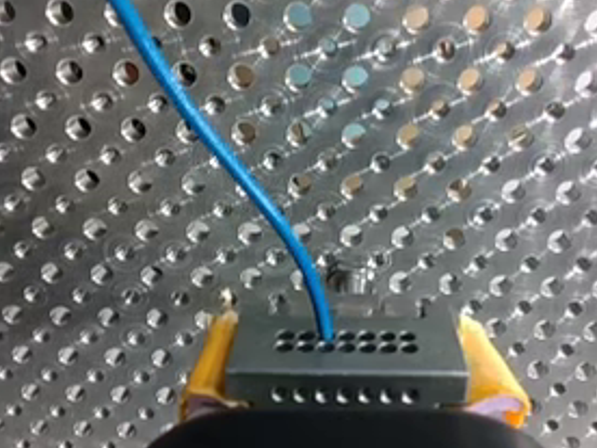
- Find the depth of the spot at (148, 275).
- 27.2 cm
- What is the distance between the camera and the spot at (262, 262)?
- 26.4 cm
- What is the depth value of the spot at (494, 288)?
- 26.2 cm
- What's the depth to the spot at (552, 226)?
- 24.7 cm
- For this image, determine the depth of the spot at (91, 278).
- 27.2 cm
- Compute the depth of the spot at (130, 243) in camera coordinates.
- 26.4 cm
- Find the depth of the spot at (100, 72).
- 23.8 cm
- How long would a straight line from the spot at (552, 226) to the spot at (262, 262) be?
- 11.5 cm
